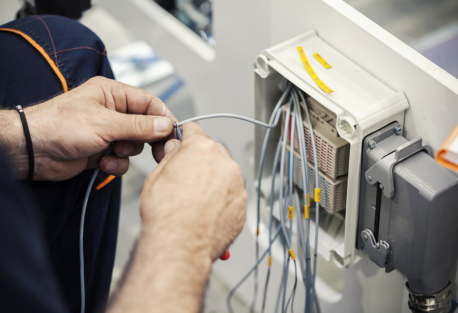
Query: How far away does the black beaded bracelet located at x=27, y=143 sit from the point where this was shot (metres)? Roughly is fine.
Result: 0.61 m
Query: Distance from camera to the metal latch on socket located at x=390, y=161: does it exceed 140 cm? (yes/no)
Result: No
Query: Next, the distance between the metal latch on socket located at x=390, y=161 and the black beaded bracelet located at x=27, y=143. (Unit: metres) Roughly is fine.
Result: 0.31 m
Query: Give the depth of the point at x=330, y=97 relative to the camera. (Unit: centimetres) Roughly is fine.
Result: 64 cm
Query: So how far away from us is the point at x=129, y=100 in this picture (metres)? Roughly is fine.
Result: 0.65 m
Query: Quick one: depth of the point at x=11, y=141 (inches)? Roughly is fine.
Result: 24 in
